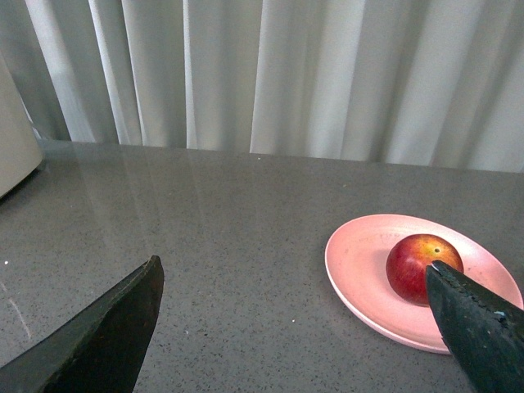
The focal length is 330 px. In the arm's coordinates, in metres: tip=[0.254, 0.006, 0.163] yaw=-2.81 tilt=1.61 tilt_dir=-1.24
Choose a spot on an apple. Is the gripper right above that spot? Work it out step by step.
Apple: at (416, 264)
Going straight down, the gripper lands: below the image
Offset right in the image ≈ 0.166 m
Offset up in the image ≈ 0.204 m
Image right, in the arm's axes = (cos(yaw), sin(yaw)) = (cos(-2.81), sin(-2.81)) = (-0.946, -0.326)
Image up, in the arm's axes = (-sin(yaw), cos(yaw)) = (0.326, -0.946)
Move = offset right × image right + offset up × image up = 0.166 × (-0.946, -0.326) + 0.204 × (0.326, -0.946) = (-0.091, -0.247) m
Goal = tip + move = (0.254, 0.006) + (-0.091, -0.247) = (0.163, -0.241) m
Length of the move = √((-0.091)² + (-0.247)²) = 0.263 m
Lined up (within 0.02 m)? 0.263 ≥ 0.02, so no
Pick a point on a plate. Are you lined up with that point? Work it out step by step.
Plate: at (360, 270)
Going straight down, the gripper lands: below the image
Offset right in the image ≈ 0.128 m
Offset up in the image ≈ 0.257 m
Image right, in the arm's axes = (cos(yaw), sin(yaw)) = (cos(-2.81), sin(-2.81)) = (-0.946, -0.326)
Image up, in the arm's axes = (-sin(yaw), cos(yaw)) = (0.326, -0.946)
Move = offset right × image right + offset up × image up = 0.128 × (-0.946, -0.326) + 0.257 × (0.326, -0.946) = (-0.037, -0.285) m
Goal = tip + move = (0.254, 0.006) + (-0.037, -0.285) = (0.217, -0.279) m
Length of the move = √((-0.037)² + (-0.285)²) = 0.287 m
Lined up (within 0.02 m)? 0.287 ≥ 0.02, so no
